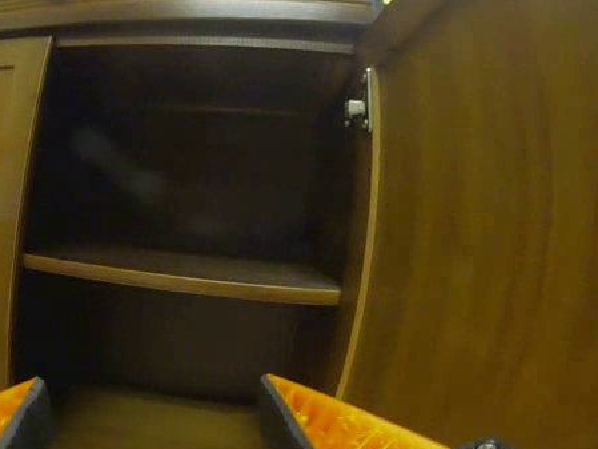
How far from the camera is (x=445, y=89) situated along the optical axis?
20.0 cm

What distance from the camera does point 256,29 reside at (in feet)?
1.018

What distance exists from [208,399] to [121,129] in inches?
20.21

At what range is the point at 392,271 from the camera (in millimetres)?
255

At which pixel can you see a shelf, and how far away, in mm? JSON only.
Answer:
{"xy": [179, 273], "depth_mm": 311}

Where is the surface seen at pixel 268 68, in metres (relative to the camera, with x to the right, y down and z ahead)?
(-0.022, -0.166, 0.382)

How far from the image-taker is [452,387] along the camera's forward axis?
0.552 ft

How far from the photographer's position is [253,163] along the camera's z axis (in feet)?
2.085

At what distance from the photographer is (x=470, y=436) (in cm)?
14.3

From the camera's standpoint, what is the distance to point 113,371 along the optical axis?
632 millimetres

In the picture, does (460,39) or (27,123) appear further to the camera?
(27,123)

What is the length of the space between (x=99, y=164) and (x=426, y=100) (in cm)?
54.6

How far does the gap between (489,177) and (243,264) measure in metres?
0.304

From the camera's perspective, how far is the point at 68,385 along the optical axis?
556mm

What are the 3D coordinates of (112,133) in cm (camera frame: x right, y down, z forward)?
(-28.9, -16.3, 61.0)

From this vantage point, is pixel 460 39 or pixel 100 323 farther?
pixel 100 323

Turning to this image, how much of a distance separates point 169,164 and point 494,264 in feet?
1.812
